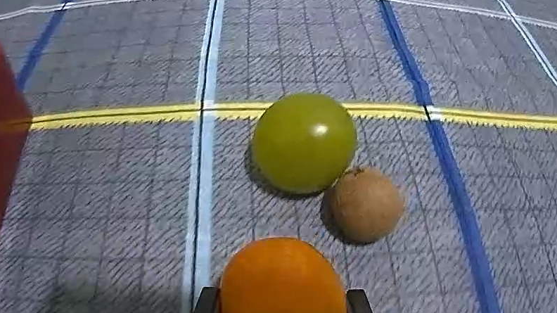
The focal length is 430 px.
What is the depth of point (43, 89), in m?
0.20
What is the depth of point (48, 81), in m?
0.20
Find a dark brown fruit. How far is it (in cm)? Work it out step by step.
Pixel: (367, 205)
Edge pixels: (341, 176), (387, 233)
Span in pixels = √((387 − 341)² + (233 − 176)²) = 73 px
Actual span ≈ 2.5 cm
Distance from the camera = focal length × actual span ÷ span in pixels = 430 × 2.5 ÷ 73 = 14.7 cm
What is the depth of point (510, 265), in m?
0.15
